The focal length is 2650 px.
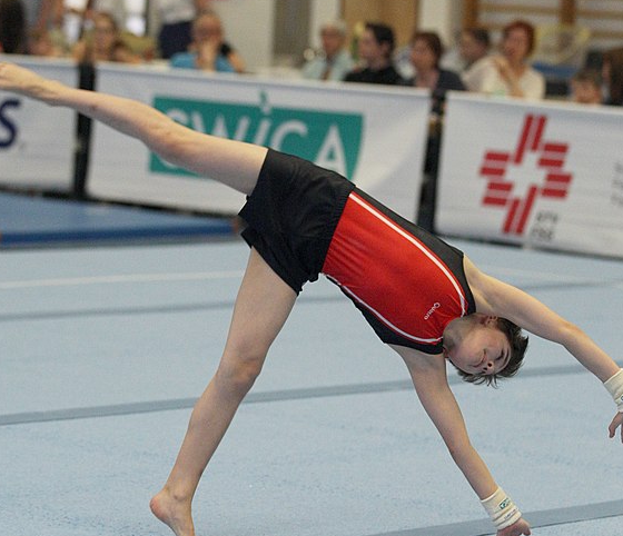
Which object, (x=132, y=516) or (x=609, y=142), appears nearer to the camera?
(x=132, y=516)

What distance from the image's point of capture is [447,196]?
15.9 metres

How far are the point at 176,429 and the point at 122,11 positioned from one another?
1708 cm

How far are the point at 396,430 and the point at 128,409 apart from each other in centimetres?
88

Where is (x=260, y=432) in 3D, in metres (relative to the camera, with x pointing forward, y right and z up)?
(8.05, -0.15, -0.50)

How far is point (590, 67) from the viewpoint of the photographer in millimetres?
22636

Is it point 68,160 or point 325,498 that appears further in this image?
point 68,160

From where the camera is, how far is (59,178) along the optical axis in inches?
705

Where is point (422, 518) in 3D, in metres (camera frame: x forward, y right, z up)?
(6.58, 0.27, -0.62)

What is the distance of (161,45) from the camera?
22205mm

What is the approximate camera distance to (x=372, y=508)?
6.72 meters

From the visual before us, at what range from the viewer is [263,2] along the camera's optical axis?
28071 millimetres

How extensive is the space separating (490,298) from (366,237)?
0.31 meters

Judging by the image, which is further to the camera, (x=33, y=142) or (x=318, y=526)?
(x=33, y=142)

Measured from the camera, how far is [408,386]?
943cm

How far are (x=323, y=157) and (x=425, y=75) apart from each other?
4.73 ft

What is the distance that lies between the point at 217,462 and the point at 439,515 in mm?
989

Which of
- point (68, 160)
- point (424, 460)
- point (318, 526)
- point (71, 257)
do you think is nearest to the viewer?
point (318, 526)

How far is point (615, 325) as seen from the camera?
11.7 m

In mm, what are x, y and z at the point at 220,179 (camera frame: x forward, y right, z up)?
(6063, -207, 202)

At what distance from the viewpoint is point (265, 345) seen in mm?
6023

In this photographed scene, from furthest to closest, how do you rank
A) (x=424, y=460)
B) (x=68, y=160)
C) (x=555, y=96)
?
(x=555, y=96)
(x=68, y=160)
(x=424, y=460)

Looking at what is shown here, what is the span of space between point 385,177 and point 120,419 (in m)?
8.04
